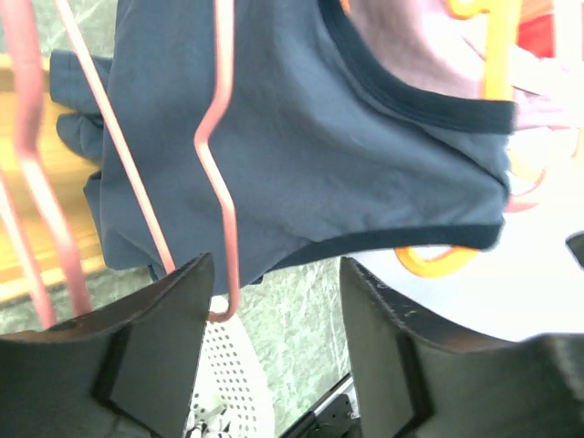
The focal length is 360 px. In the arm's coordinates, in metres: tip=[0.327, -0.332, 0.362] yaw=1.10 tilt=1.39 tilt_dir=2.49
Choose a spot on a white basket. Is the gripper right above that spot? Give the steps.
White basket: pixel (230, 382)
Where the gripper would land: (58, 332)
Gap right in the image ≈ 0.196 m
Gap up in the image ≈ -0.044 m
Image right, in the arm's axes = (cos(yaw), sin(yaw)) = (cos(1.10), sin(1.10)) = (0.454, 0.891)
Image up, in the arm's axes = (-sin(yaw), cos(yaw)) = (-0.891, 0.454)
Move = gap right · image right + gap up · image up = 0.196 · (0.454, 0.891) + (-0.044) · (-0.891, 0.454) = (0.128, 0.155) m
Target = tip + move = (0.327, -0.332) + (0.128, 0.155) = (0.455, -0.177) m
Distance to move = √(0.128² + 0.155²) = 0.201 m
Lined up (within 0.02 m)? 0.201 ≥ 0.02, so no
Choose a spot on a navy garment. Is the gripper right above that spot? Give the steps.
Navy garment: pixel (341, 159)
Where the gripper would land: (58, 332)
Gap right in the image ≈ 0.056 m
Gap up in the image ≈ 0.081 m
Image right, in the arm's axes = (cos(yaw), sin(yaw)) = (cos(1.10), sin(1.10)) = (0.454, 0.891)
Image up, in the arm's axes = (-sin(yaw), cos(yaw)) = (-0.891, 0.454)
Move = gap right · image right + gap up · image up = 0.056 · (0.454, 0.891) + 0.081 · (-0.891, 0.454) = (-0.047, 0.087) m
Target = tip + move = (0.327, -0.332) + (-0.047, 0.087) = (0.280, -0.245) m
Distance to move = √((-0.047)² + 0.087²) = 0.099 m
Lined up (within 0.02 m)? 0.099 ≥ 0.02, so no
